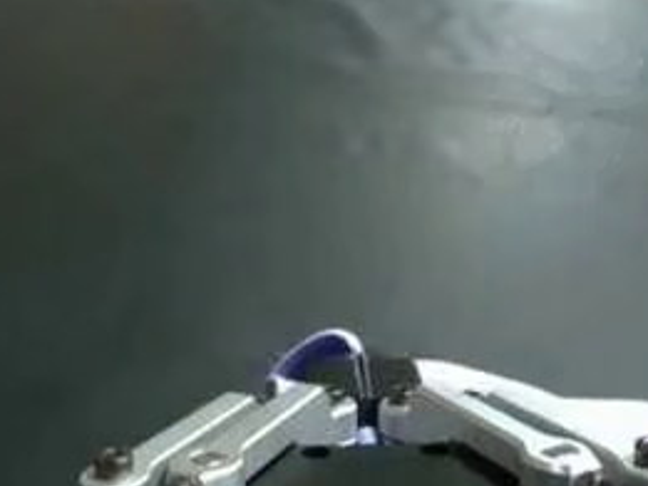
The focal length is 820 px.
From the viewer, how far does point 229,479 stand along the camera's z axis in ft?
0.521

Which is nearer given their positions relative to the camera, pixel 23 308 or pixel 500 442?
pixel 500 442

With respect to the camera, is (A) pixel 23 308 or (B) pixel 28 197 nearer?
(A) pixel 23 308

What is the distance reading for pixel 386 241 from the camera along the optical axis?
0.311 m

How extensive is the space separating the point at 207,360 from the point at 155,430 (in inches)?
1.17

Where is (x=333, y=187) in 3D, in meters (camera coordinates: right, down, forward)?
(0.004, -0.024, 0.338)

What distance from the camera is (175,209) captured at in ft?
1.046

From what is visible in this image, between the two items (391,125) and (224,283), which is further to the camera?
(391,125)

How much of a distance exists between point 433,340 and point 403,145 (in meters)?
0.124

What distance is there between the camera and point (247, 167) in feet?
1.137

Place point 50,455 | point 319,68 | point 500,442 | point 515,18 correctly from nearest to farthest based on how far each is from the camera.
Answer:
point 500,442 < point 50,455 < point 319,68 < point 515,18

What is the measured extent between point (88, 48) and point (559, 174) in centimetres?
25.1

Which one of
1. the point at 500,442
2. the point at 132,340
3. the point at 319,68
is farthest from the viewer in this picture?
the point at 319,68

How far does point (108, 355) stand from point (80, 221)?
72mm

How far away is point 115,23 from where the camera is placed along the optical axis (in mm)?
455

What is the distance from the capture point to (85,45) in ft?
1.410

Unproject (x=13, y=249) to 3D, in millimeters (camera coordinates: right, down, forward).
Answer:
(-112, 2, 294)

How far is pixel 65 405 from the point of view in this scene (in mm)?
239

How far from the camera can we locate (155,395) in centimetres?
24.4

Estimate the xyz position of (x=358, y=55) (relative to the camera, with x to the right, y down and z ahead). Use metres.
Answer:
(0.019, -0.102, 0.437)

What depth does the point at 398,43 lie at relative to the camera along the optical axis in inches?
17.88

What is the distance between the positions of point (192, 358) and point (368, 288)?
67 mm
